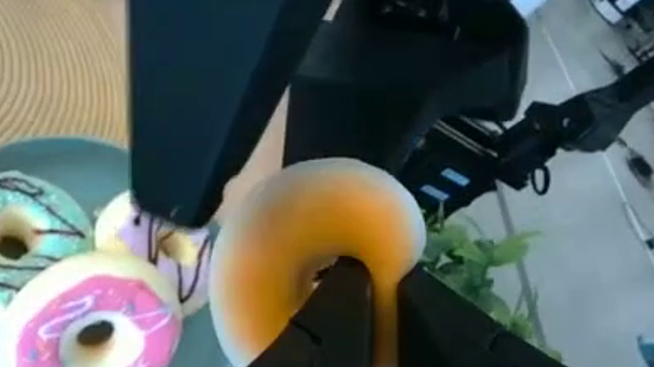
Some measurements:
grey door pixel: Not in view.
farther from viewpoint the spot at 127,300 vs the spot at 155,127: The spot at 127,300.
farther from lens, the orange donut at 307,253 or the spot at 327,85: The spot at 327,85.
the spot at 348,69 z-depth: 6.6 inches.
